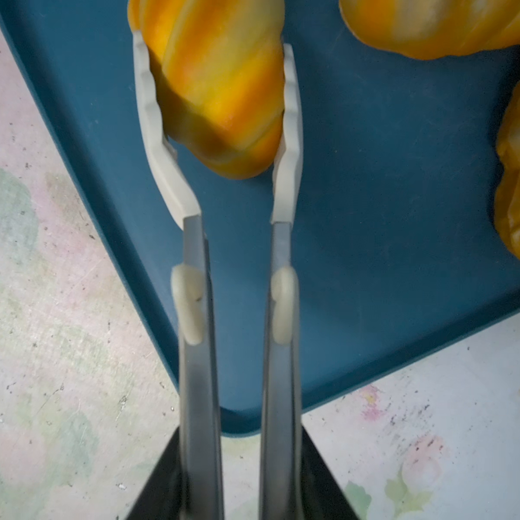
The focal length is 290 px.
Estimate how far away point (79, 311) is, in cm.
17.1
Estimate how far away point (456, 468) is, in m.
0.216
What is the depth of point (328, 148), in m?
0.162
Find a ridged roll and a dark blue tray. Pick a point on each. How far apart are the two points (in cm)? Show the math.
Ridged roll: pixel (218, 90), depth ≈ 10.4 cm
Dark blue tray: pixel (375, 203), depth ≈ 17.0 cm
Difference across the image ≈ 9.0 cm
Depth difference = 17.0 − 10.4 = 6.6 cm
Distance = √(difference across the image² + depth difference²) = √(9.0² + 6.6²) = 11.2 cm
